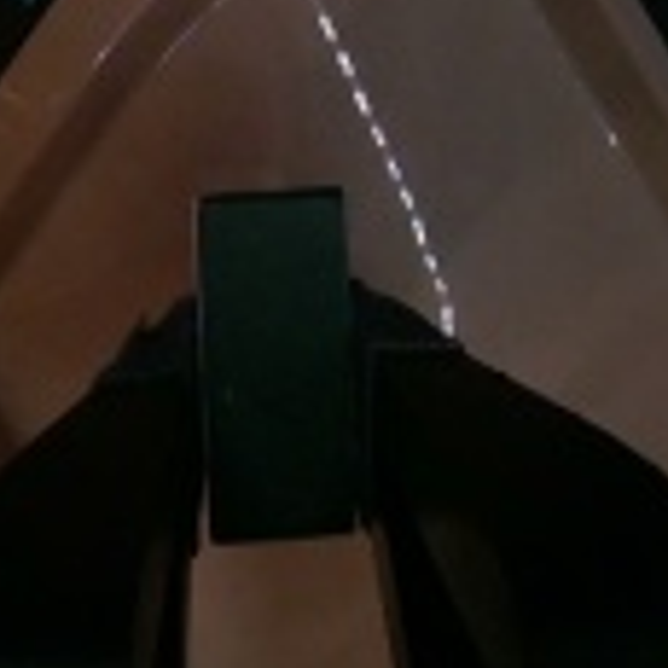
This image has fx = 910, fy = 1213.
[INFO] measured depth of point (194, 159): 17.4 centimetres
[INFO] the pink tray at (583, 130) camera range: 18.4 centimetres
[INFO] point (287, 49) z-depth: 17.4 centimetres
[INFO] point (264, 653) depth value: 18.9 centimetres
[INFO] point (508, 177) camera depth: 18.4 centimetres
